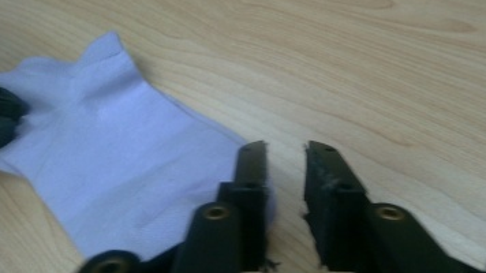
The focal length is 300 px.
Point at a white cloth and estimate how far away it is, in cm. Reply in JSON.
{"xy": [124, 159], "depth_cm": 16.3}
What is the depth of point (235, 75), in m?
0.184
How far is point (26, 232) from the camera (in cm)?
15.4
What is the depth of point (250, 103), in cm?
17.4
